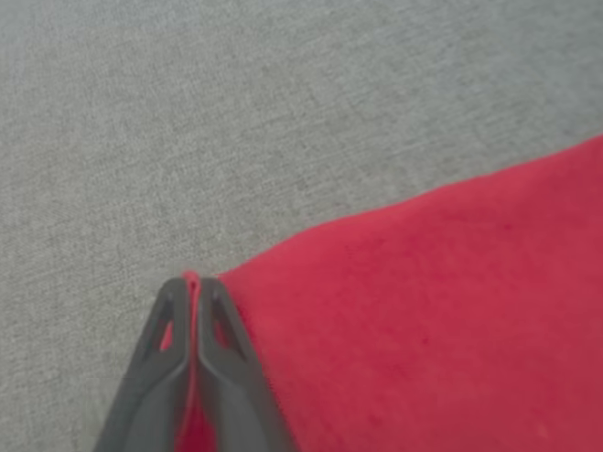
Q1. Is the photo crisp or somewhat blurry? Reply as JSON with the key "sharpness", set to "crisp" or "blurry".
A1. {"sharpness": "blurry"}

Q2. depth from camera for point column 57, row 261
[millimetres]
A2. 111mm

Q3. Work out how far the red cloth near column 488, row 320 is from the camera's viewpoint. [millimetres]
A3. 100mm

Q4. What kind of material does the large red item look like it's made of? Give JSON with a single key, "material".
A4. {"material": "fabric"}

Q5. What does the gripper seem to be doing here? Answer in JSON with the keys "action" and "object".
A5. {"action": "gripping by the edge", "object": "red cloth"}

